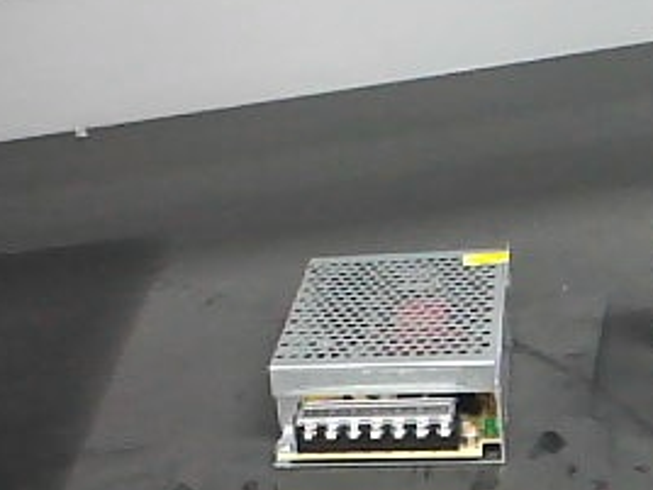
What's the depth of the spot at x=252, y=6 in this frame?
Estimated at 37.6 inches.
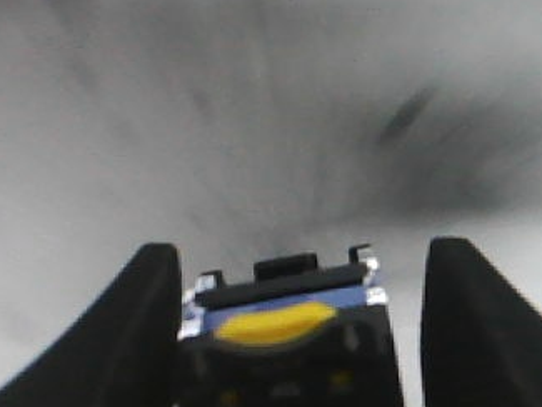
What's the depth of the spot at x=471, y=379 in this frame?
Estimated at 3.8 inches.
